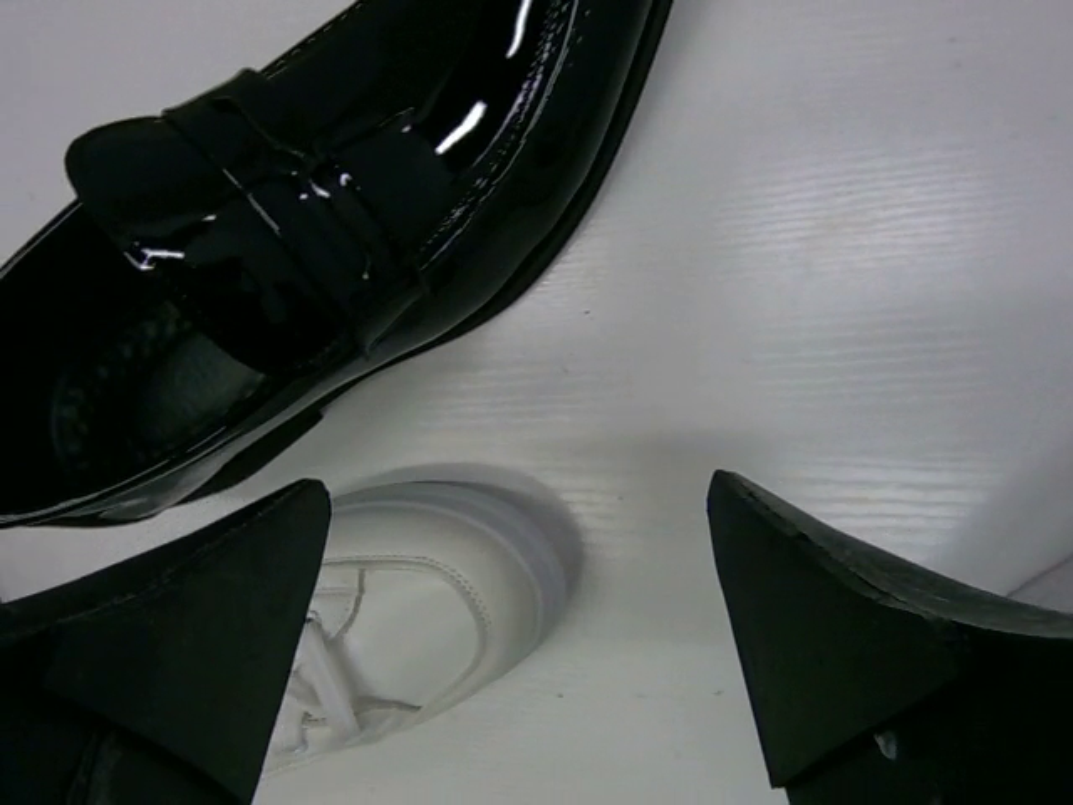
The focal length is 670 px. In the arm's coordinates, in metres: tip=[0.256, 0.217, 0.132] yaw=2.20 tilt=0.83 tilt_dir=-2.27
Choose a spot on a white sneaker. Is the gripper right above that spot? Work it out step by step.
White sneaker: at (441, 587)
Going straight down, the gripper lands at: (597, 437)
Error right in the image ≈ -0.034 m
Error up in the image ≈ -0.037 m
Image right, in the arm's axes = (cos(yaw), sin(yaw)) = (cos(2.20), sin(2.20)) = (-0.589, 0.808)
Image up, in the arm's axes = (-sin(yaw), cos(yaw)) = (-0.808, -0.589)
Move = error right × image right + error up × image up = -0.034 × (-0.589, 0.808) + (-0.037) × (-0.808, -0.589) = (0.050, -0.006) m
Goal = tip + move = (0.256, 0.217) + (0.050, -0.006) = (0.306, 0.211) m
Distance to move = √(0.050² + (-0.006)²) = 0.050 m
Lined up (within 0.02 m)? 0.050 ≥ 0.02, so no
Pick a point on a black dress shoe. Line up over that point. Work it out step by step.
Black dress shoe: at (274, 238)
Going straight down, the gripper lands at: (597, 437)
Error right in the image ≈ -0.072 m
Error up in the image ≈ 0.063 m
Image right, in the arm's axes = (cos(yaw), sin(yaw)) = (cos(2.20), sin(2.20)) = (-0.589, 0.808)
Image up, in the arm's axes = (-sin(yaw), cos(yaw)) = (-0.808, -0.589)
Move = error right × image right + error up × image up = -0.072 × (-0.589, 0.808) + 0.063 × (-0.808, -0.589) = (-0.008, -0.095) m
Goal = tip + move = (0.256, 0.217) + (-0.008, -0.095) = (0.248, 0.122) m
Distance to move = √((-0.008)² + (-0.095)²) = 0.095 m
Lined up to begin with (within 0.02 m)? 0.095 ≥ 0.02, so no
